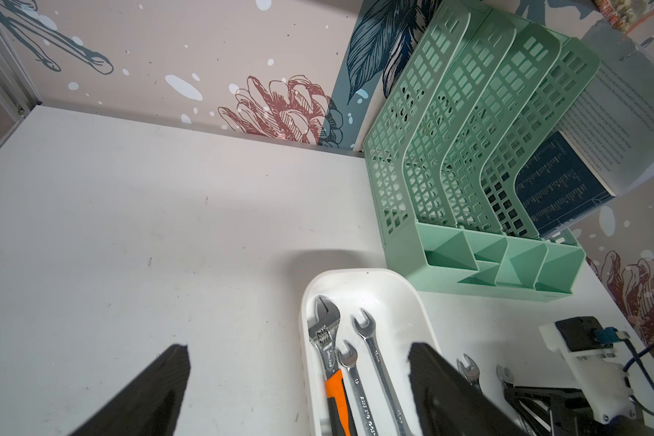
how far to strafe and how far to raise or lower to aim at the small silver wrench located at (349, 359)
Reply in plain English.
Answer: The move is 2.5 inches to the right and 8.5 inches down.
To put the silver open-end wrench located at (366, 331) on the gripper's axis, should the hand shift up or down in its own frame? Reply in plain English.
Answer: In gripper coordinates, pointing straight at the silver open-end wrench located at (366, 331) requires the gripper to move down.
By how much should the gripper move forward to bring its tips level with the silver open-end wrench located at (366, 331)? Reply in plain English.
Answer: Approx. 6.9 inches.
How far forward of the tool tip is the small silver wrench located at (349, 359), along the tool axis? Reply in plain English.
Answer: 5.7 inches or so.
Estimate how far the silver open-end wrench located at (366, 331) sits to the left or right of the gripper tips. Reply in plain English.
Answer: 3.7 inches to the right to line up with the silver open-end wrench located at (366, 331).
